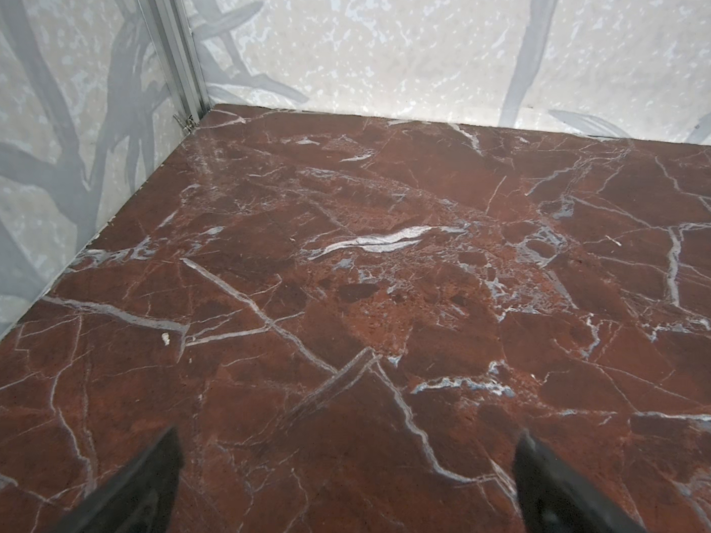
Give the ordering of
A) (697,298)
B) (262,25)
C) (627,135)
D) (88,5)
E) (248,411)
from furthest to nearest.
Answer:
(627,135) > (262,25) > (88,5) > (697,298) > (248,411)

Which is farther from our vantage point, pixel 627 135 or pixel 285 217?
pixel 627 135

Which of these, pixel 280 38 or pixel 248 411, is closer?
pixel 248 411

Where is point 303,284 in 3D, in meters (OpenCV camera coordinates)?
(-0.037, 0.011, 0.234)

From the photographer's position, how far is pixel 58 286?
227 mm

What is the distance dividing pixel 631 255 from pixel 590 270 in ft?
0.130

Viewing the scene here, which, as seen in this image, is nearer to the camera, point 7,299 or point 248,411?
point 248,411

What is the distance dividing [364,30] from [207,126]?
19.8 cm

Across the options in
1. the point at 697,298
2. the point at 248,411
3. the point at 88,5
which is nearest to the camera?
the point at 248,411

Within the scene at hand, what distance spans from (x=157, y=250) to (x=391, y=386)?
0.635 feet

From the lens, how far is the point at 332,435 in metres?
0.173

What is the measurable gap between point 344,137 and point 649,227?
0.276 meters

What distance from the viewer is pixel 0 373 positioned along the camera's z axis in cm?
18.8

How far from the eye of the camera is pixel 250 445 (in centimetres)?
16.9

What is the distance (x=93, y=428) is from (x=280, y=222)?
0.167 m

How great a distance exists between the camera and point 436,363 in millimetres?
199

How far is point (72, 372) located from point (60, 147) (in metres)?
0.205

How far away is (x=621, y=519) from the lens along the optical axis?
66 millimetres

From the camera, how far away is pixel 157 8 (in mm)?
349

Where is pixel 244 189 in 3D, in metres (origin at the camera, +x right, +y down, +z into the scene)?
(-0.099, -0.064, 0.299)

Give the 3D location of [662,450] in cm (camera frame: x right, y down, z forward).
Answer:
(15.1, 8.5, 17.3)

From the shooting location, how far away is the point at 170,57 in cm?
38.2

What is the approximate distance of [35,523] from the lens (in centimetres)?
14.6
